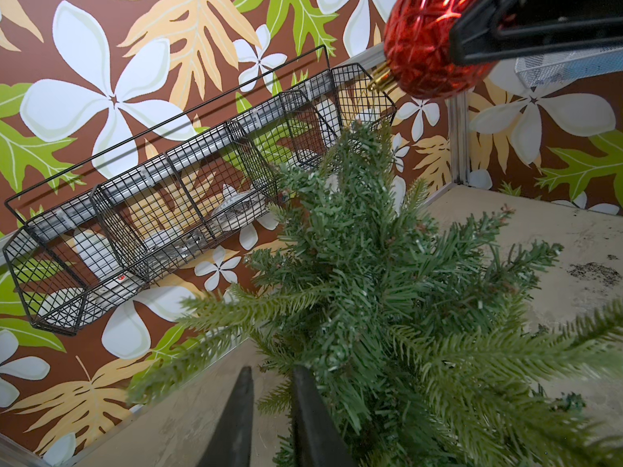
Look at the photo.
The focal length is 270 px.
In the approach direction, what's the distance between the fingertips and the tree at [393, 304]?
0.09 m
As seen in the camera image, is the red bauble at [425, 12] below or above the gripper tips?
above
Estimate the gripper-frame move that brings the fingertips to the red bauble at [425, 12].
right 0.06 m; up 0.11 m; forward 0.08 m
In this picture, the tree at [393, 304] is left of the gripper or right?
right
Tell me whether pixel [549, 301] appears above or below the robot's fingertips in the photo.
above
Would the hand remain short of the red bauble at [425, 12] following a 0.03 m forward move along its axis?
yes
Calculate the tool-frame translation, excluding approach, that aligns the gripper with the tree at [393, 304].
right 0.09 m; down 0.04 m
